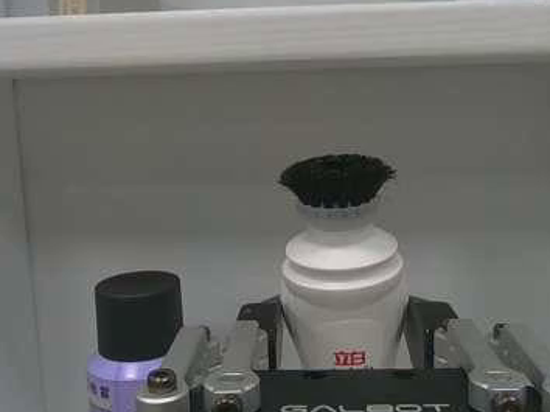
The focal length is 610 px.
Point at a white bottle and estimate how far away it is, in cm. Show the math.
Position in the image: (344, 299)
Edges: (283, 284), (403, 284)
Apparent size = 403 − 283 = 120 px
Real size ≈ 4.0 cm
Distance = focal length × real size ÷ apparent size = 610 × 4.0 ÷ 120 = 20.3 cm
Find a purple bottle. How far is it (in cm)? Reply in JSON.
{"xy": [140, 303], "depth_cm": 23.4}
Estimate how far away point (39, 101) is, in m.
0.301
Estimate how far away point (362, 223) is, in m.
0.199
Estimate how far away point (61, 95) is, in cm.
30.0
